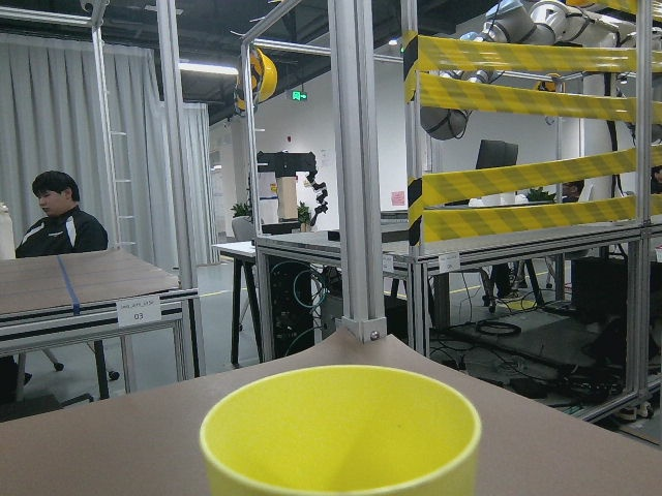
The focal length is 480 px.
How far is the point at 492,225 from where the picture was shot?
5.071 ft

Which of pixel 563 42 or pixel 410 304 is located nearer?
pixel 410 304

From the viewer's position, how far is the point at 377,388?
19.8 centimetres

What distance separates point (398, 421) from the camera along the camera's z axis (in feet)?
0.637

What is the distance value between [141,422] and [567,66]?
1.841 m

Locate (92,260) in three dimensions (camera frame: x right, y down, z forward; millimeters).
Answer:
(-818, 37, 1647)

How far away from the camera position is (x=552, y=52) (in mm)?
1654

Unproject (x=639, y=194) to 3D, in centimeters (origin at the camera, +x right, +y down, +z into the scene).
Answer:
(123.0, -22.1, 190.8)

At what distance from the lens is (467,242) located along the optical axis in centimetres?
150.4

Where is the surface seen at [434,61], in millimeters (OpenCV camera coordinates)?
(297, -541, 1375)

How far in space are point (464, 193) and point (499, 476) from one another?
51.02 inches

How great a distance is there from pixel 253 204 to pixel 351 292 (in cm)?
201.7

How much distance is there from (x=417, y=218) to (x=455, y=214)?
6.58 inches

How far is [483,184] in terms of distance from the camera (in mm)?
1518

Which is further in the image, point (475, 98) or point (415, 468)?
point (475, 98)

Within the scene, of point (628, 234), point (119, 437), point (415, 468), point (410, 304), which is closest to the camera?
point (415, 468)

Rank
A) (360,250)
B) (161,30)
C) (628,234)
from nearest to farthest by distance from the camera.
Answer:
(360,250)
(161,30)
(628,234)

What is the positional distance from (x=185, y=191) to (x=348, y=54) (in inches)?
24.84

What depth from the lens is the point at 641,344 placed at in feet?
6.422

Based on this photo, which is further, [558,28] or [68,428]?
[558,28]

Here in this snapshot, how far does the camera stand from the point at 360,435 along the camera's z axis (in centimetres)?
19.9

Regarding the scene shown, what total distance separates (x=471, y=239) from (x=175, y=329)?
3.060 feet

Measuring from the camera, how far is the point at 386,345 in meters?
0.466
